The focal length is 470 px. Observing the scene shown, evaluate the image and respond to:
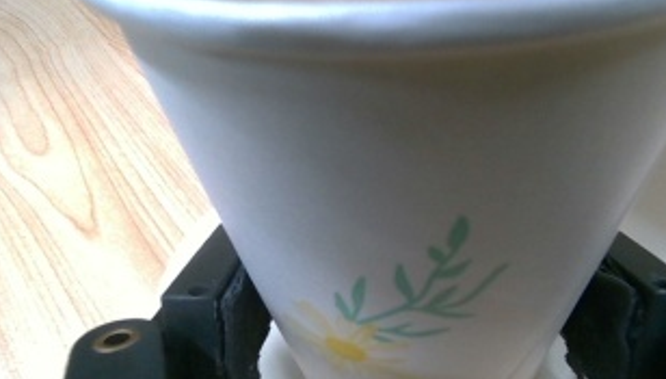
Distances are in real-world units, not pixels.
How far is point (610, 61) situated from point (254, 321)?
0.225 ft

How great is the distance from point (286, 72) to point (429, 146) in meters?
0.013

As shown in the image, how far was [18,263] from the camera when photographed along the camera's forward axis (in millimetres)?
151

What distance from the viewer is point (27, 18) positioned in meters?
0.252

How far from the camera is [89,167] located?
0.576ft

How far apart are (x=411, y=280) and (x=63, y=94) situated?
0.204 meters

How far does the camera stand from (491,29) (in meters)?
0.030

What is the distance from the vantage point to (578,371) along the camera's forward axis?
90 millimetres

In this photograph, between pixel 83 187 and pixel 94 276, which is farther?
pixel 83 187

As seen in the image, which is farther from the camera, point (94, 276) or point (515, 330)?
point (94, 276)

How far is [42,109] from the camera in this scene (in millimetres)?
201

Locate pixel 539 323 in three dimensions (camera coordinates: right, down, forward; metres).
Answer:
(0.028, 0.018, 0.062)

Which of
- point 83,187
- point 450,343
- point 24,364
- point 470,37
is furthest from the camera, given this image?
point 83,187

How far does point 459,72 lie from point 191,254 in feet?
0.421

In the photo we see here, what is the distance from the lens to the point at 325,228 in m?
0.047

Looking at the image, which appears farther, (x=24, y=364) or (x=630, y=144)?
(x=24, y=364)

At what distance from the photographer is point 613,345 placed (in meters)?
0.071

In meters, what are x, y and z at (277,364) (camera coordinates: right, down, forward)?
(-0.011, 0.035, 0.093)

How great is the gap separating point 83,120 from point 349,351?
0.563 ft

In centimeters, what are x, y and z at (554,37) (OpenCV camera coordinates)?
(1.5, -1.0, 3.1)

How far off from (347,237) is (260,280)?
0.023m

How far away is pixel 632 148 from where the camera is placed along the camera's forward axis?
0.041 m

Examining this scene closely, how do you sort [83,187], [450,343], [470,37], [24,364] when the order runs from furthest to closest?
[83,187], [24,364], [450,343], [470,37]
